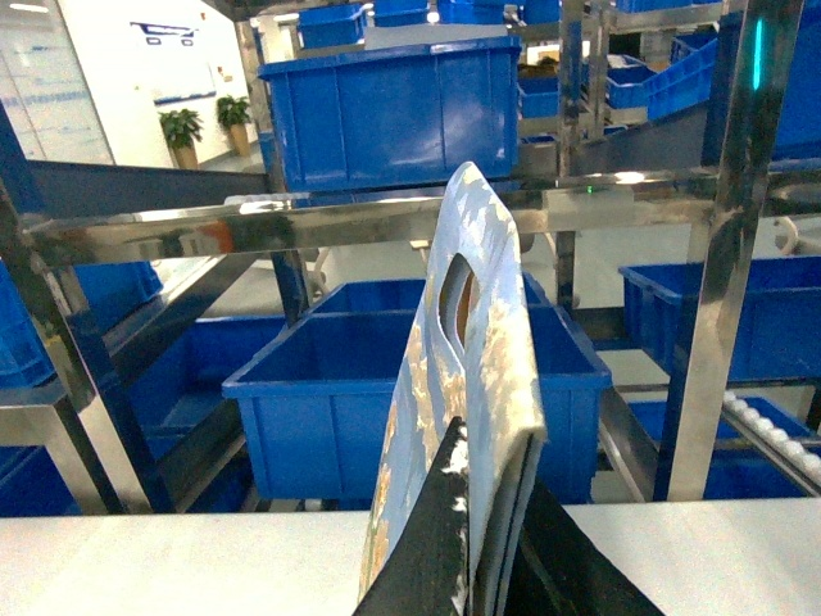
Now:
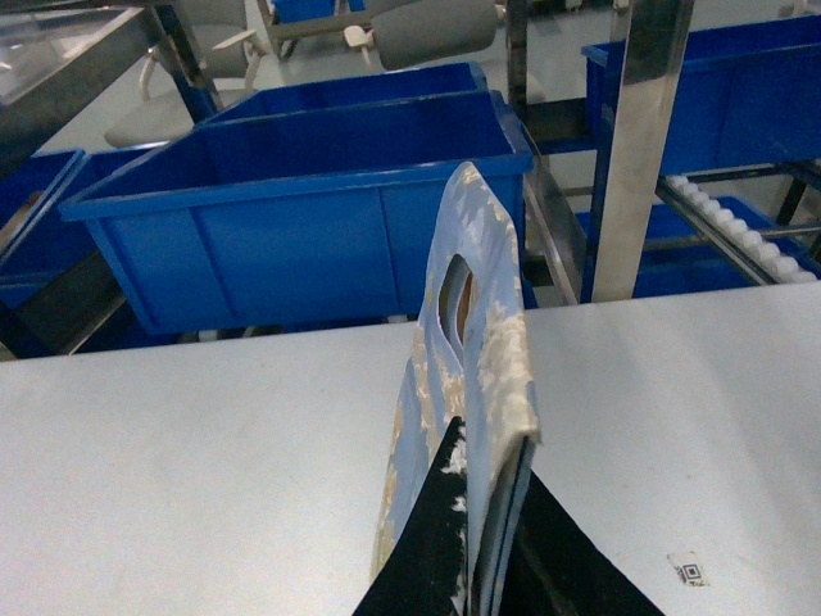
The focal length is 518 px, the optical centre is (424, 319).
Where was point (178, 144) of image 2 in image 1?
[296, 332]
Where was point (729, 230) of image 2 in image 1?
[771, 437]
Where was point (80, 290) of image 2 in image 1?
[196, 451]
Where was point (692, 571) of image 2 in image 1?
out of view
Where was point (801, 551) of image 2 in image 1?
out of view
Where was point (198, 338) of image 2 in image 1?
[304, 505]
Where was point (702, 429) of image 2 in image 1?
out of view
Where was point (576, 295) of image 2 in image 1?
[642, 490]
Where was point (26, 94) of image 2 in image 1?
[190, 289]
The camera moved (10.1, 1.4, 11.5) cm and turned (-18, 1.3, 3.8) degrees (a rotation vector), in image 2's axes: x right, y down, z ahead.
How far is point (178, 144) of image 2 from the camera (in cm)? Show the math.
In image 1: (296, 332)
Lens distortion: small
Corrected for the turn = (296, 332) rotated by (18, -1.3, -3.8) degrees = (274, 174)
Shift in x = 274 - 178 = 96 px
Pixels from centre = 274 - 424 = -150 px
Depth = (focal length * move right - pixels from centre * move ahead) / shift = (518 * 10.1 - (-150) * 11.5) / 96 = (5231.8 - (-1725)) / 96 = 6956.8 / 96 = 72.5 cm
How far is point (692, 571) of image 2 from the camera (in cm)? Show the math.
In image 1: out of view, so can't triangulate
Depth ~ 30.5 cm
